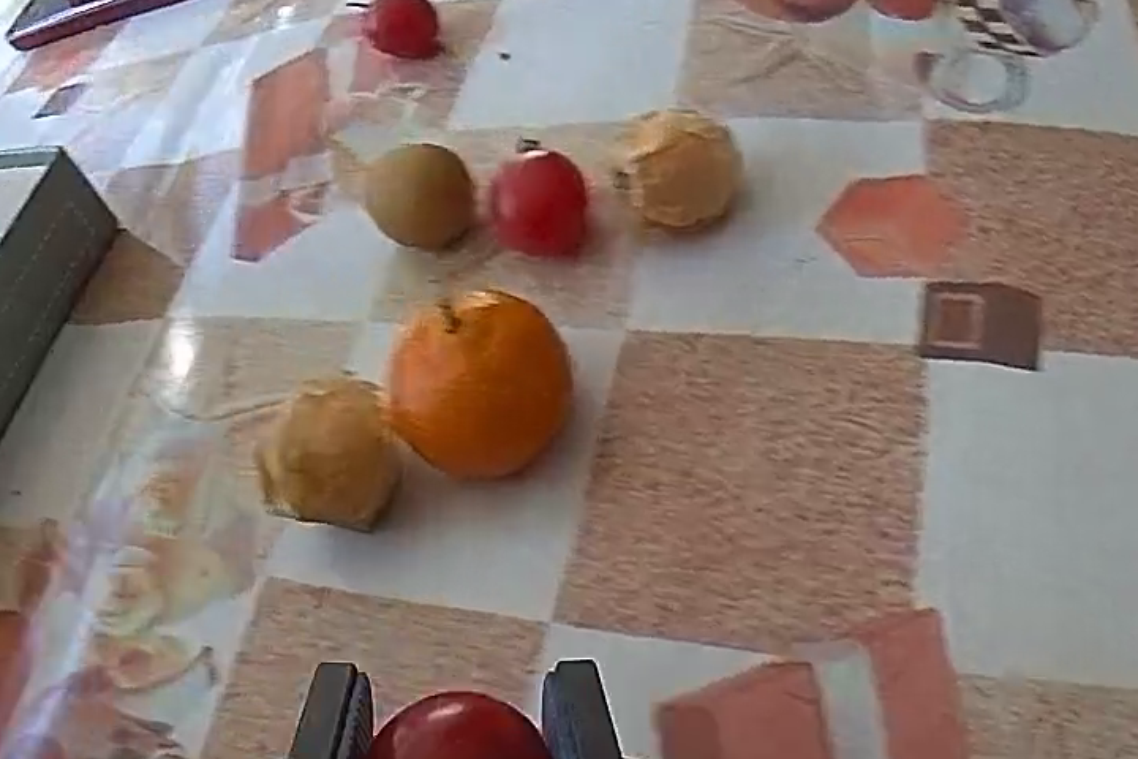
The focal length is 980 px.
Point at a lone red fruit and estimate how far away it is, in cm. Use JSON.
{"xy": [405, 22], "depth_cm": 27.1}
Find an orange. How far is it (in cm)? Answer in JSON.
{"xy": [481, 383], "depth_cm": 17.4}
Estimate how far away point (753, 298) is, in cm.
19.5
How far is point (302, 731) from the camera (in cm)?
10.0
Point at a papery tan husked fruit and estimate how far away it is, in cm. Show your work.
Location: (331, 449)
Edge pixels: (318, 523), (344, 375)
Apparent size = √((344 − 318)² + (523 − 375)²) = 150 px
True size ≈ 2.9 cm
Depth = focal length × true size ÷ apparent size = 980 × 2.9 ÷ 150 = 18.9 cm
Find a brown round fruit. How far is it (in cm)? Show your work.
Location: (421, 193)
Edge pixels: (361, 197), (476, 197)
Apparent size = 476 − 361 = 115 px
True size ≈ 2.7 cm
Depth = focal length × true size ÷ apparent size = 980 × 2.7 ÷ 115 = 23.0 cm
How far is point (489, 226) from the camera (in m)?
0.23
